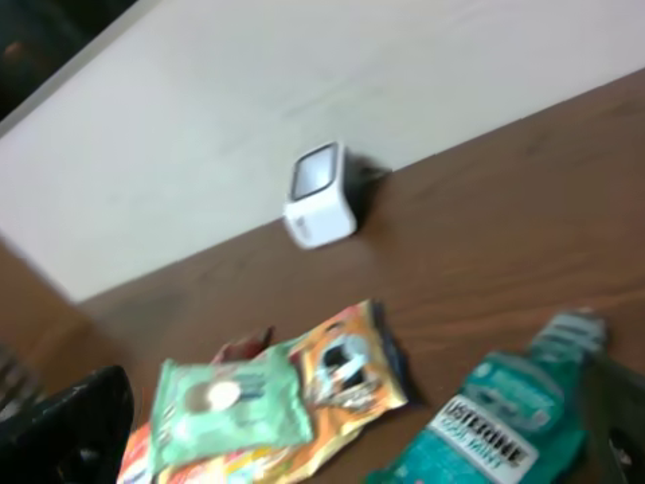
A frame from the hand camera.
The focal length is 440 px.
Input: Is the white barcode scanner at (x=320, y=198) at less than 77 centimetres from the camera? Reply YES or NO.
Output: YES
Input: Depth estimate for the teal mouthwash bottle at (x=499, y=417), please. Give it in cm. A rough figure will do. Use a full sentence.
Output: The distance between the lens and the teal mouthwash bottle at (x=499, y=417) is 22 centimetres.
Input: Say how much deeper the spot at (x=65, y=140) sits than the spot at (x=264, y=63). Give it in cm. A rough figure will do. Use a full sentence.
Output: How much farther the spot at (x=65, y=140) is than the spot at (x=264, y=63) from the camera: 17 centimetres.
